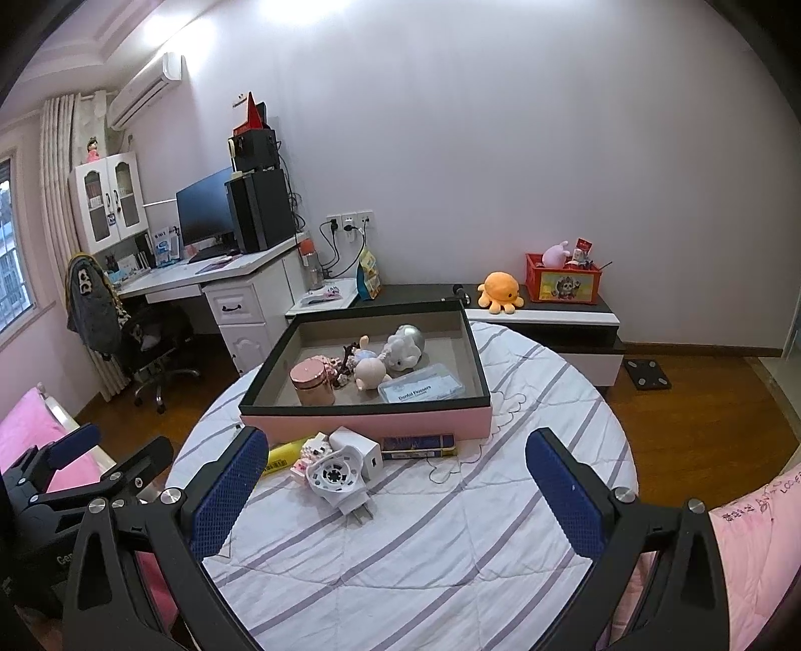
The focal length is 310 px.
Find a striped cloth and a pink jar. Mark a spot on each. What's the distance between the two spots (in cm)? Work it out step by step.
Striped cloth: pixel (465, 561), depth ~ 20.2 cm
Pink jar: pixel (310, 378), depth ~ 35.7 cm
Difference in the image plane ~ 20.9 cm
Depth difference = 35.7 - 20.2 = 15.5 cm
Distance = sqrt(difference in the image plane**2 + depth difference**2) = sqrt(20.9**2 + 15.5**2) = 26.0 cm
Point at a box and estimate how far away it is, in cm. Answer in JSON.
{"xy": [457, 346], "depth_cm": 47.2}
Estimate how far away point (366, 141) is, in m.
1.230
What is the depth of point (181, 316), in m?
1.635
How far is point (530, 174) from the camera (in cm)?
115.5
